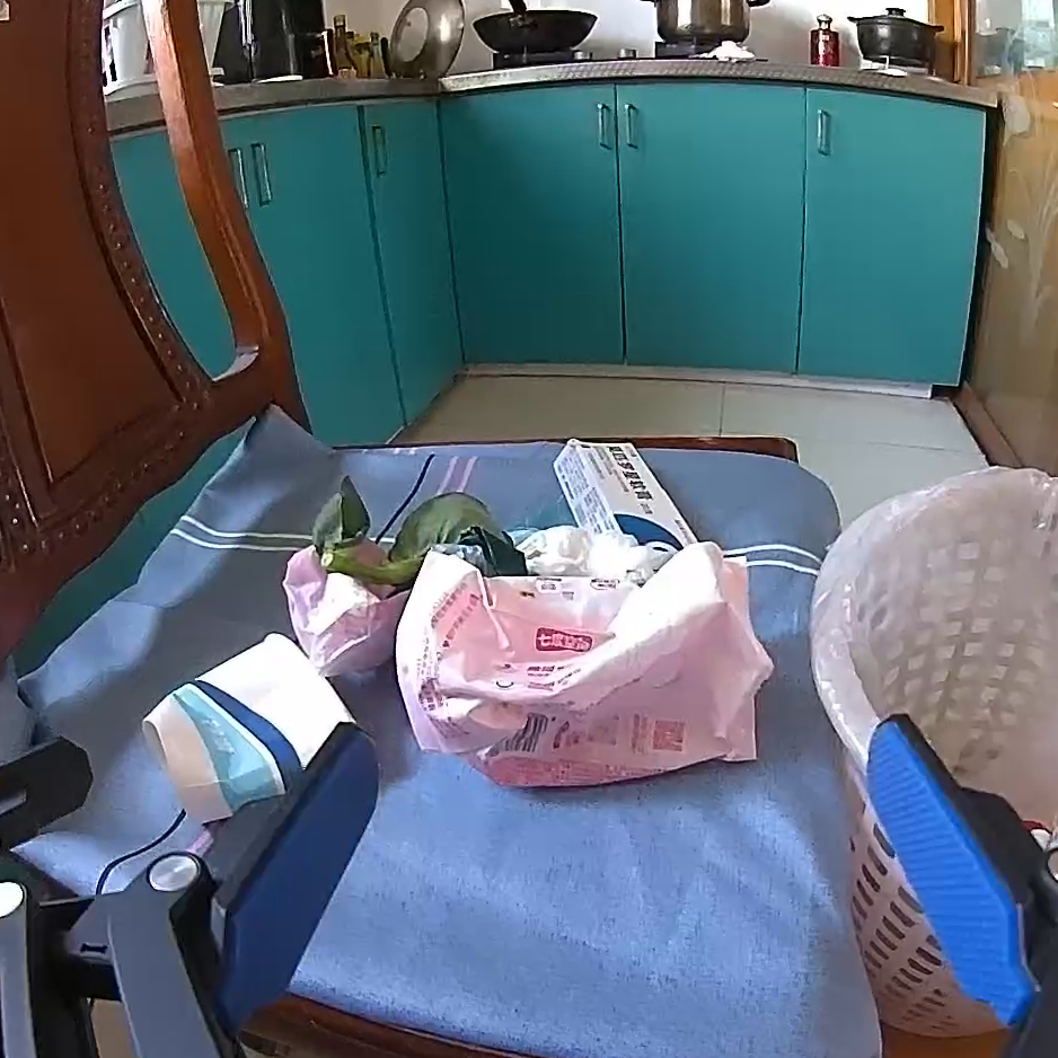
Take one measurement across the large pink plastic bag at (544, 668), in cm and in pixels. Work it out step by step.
Real size ≈ 13.4 cm
Edge pixels: (398, 674), (769, 659)
Size in the image = √((769 − 398)² + (674 − 659)²) = 371 px
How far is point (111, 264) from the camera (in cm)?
32.2
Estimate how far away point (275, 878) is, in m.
0.07
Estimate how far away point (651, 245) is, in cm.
150.7
